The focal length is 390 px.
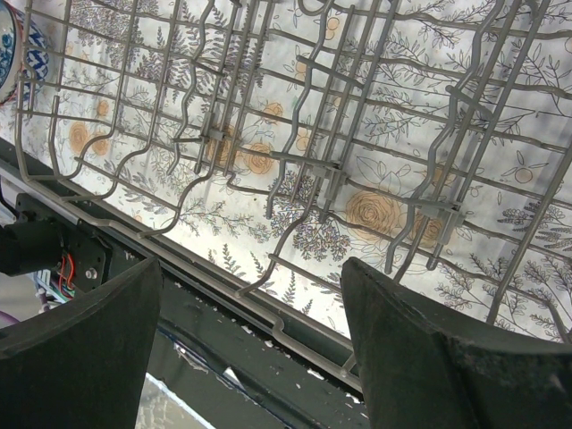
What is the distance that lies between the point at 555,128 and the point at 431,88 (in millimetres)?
75

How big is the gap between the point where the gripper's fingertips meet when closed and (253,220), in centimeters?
19.6

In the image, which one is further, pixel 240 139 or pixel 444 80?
pixel 240 139

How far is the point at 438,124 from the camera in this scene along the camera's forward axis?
269 mm

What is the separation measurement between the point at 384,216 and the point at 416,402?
0.217m

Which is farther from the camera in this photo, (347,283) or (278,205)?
(278,205)

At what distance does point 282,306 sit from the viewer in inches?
13.35

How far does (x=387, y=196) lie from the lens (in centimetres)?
28.0

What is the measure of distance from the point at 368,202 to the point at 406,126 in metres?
0.060

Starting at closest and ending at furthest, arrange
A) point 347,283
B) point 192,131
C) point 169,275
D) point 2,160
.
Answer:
point 347,283
point 192,131
point 169,275
point 2,160

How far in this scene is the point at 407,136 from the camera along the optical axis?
27.9cm

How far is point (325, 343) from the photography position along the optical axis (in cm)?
32.6

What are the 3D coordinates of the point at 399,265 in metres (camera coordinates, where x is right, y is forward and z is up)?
(0.082, 0.290, -0.038)

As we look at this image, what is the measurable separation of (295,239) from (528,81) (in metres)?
0.190

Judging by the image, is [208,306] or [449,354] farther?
[208,306]

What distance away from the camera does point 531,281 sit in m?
0.255

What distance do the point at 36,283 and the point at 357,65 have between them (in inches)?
20.17

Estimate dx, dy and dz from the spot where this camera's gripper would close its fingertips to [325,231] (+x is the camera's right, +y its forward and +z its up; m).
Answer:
(0.045, 0.165, 0.006)

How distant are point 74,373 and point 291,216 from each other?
0.259 meters

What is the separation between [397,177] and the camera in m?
0.285

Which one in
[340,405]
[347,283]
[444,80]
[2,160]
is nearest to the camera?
[347,283]

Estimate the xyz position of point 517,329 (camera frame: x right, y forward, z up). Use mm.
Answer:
(149, 261, -74)

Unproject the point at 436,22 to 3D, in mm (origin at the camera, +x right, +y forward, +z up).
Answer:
(98, 262, 126)

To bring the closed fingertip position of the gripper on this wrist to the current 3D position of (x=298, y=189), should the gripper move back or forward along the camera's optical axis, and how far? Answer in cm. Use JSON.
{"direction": "forward", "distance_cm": 16.5}

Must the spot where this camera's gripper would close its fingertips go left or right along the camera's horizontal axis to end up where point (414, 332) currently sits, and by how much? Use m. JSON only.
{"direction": "right", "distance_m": 0.041}

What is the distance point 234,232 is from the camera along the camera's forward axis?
35.5 centimetres

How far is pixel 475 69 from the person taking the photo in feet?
0.775
